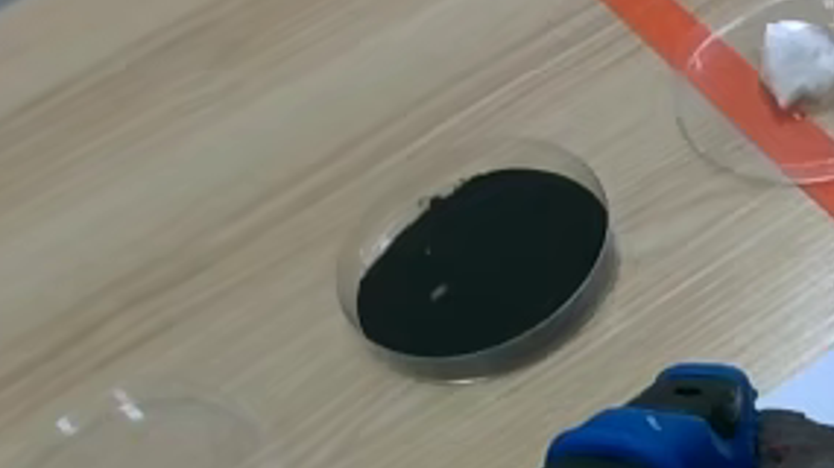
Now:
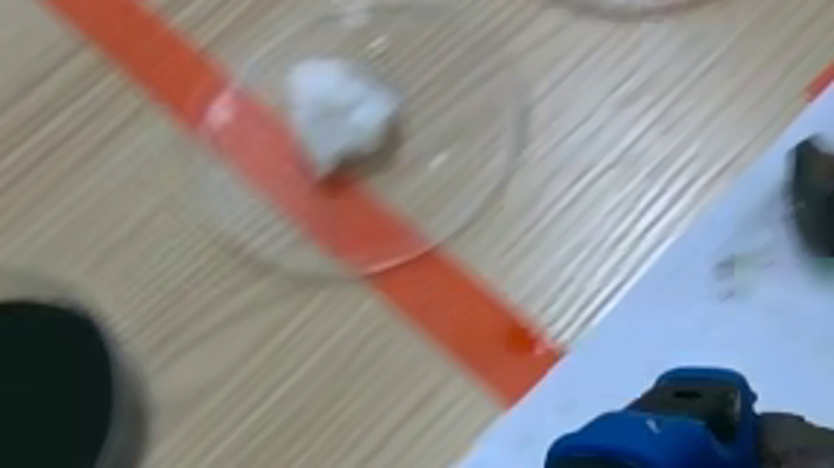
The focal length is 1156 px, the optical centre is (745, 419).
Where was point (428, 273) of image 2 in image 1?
out of view
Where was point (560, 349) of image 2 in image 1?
out of view
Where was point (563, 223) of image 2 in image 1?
out of view
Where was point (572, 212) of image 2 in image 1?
out of view
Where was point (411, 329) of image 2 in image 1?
out of view
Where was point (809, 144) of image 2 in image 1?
out of view
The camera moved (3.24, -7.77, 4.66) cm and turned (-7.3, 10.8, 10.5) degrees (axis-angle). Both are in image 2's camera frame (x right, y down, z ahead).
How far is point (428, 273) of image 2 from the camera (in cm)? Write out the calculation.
Same point in image 1: out of view, so can't triangulate
Estimated depth ≈ 29.6 cm
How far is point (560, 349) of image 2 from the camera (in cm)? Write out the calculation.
Same point in image 1: out of view, so can't triangulate
Estimated depth ≈ 28.4 cm
